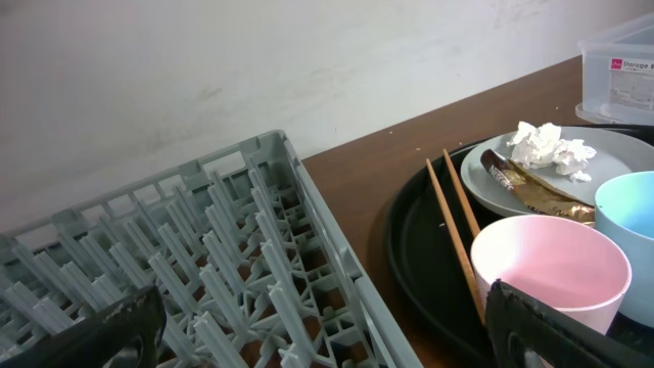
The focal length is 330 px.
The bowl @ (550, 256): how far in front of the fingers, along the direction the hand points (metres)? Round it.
Around 0.10 m.
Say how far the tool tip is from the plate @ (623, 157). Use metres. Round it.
Around 0.43 m.
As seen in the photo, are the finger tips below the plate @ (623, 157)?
Yes.
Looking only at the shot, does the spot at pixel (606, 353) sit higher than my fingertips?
No.
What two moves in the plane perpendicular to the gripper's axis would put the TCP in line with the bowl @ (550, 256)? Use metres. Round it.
Right 0.14 m, down 0.06 m.
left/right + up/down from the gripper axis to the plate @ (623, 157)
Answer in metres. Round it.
Right 0.33 m, down 0.06 m.
